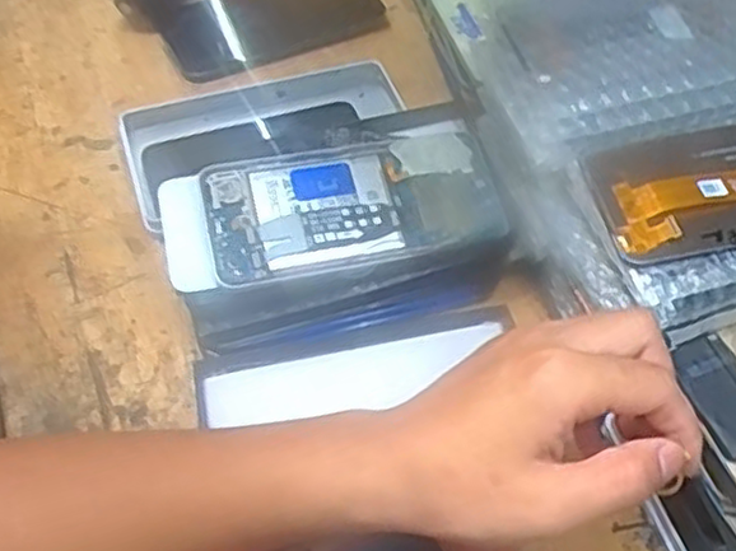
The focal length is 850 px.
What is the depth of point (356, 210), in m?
0.466
